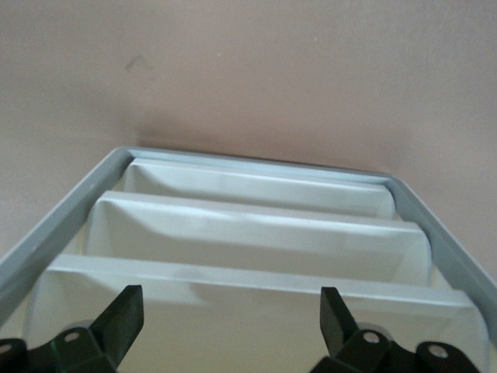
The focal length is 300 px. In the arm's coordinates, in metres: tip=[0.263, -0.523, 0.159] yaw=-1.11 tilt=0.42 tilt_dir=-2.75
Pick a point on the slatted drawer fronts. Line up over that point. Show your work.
Slatted drawer fronts: pixel (256, 233)
Where the gripper would land: (233, 292)
Error right in the picture: about 0.012 m
Error up in the picture: about -0.012 m, ignoring height (the point only appears above the landing spot because of the viewpoint)
Picture right, in the arm's axes = (cos(yaw), sin(yaw)) = (cos(-1.11), sin(-1.11)) = (0.445, -0.896)
Picture up, in the arm's axes = (-sin(yaw), cos(yaw)) = (0.896, 0.445)
Move = error right * picture right + error up * picture up = 0.012 * (0.445, -0.896) + (-0.012) * (0.896, 0.445) = (-0.005, -0.016) m
Goal = tip + move = (0.263, -0.523) + (-0.005, -0.016) = (0.258, -0.539) m
Length of the move = sqrt((-0.005)^2 + (-0.016)^2) = 0.017 m
Already lined up (within 0.02 m)? 0.017 < 0.02, so yes
